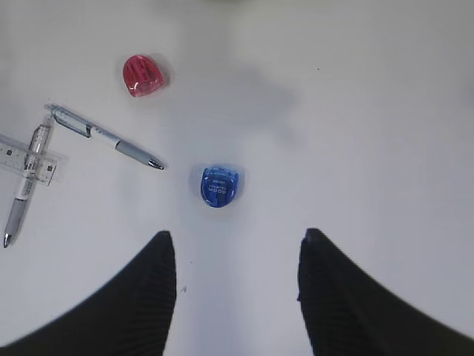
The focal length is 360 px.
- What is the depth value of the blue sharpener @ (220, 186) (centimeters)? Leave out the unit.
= 37.0
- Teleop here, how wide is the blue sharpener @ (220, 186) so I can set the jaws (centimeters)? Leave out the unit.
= 3.9
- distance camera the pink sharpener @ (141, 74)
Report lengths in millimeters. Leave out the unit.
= 387
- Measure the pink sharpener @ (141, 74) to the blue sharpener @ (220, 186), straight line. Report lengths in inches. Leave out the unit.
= 5.7
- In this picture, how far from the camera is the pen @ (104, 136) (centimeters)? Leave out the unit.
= 39.5
